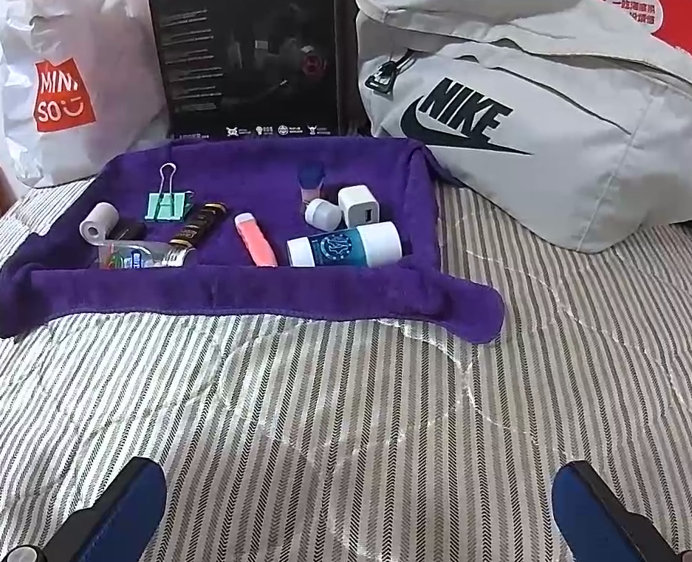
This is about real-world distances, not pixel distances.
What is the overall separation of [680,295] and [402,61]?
340 mm

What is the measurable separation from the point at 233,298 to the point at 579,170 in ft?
0.874

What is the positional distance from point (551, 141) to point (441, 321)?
16.6cm

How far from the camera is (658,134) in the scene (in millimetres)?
254

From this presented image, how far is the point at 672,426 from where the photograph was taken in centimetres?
22.0

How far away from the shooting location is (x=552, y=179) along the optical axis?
0.323 m

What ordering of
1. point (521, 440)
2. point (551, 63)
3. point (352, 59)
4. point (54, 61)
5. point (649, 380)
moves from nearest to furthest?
point (521, 440)
point (649, 380)
point (551, 63)
point (54, 61)
point (352, 59)

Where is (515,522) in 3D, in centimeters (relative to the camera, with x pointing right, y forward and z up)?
(8.4, 19.0, -11.7)

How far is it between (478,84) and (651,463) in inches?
12.53

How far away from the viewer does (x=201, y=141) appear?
18.32 inches

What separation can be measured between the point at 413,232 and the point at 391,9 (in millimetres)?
224

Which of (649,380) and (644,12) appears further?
(644,12)

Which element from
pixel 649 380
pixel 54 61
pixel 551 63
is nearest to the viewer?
pixel 649 380

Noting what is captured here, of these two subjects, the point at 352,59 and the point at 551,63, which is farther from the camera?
the point at 352,59

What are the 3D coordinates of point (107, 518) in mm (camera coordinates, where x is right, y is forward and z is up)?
(-49, 74, -47)

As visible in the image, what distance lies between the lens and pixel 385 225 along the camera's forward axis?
31.1 cm

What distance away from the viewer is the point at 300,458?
0.737 ft

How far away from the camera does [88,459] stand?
223 mm

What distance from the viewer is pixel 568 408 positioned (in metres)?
0.238

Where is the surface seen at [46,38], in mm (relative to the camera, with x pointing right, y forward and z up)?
(-303, 341, 257)

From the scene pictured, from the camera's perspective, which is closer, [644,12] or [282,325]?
[282,325]

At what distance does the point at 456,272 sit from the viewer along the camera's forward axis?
0.332 metres

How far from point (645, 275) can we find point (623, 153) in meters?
0.116
